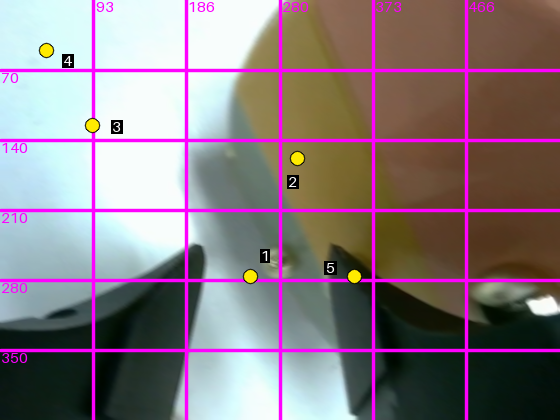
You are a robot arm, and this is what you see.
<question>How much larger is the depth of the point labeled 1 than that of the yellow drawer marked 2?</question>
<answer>0.127 m</answer>
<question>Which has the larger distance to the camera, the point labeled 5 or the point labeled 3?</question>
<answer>the point labeled 3</answer>
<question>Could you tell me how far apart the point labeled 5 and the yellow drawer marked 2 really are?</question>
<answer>0.066 m</answer>
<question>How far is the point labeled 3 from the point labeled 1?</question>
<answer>0.162 m</answer>
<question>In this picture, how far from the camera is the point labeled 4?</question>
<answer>0.230 m</answer>
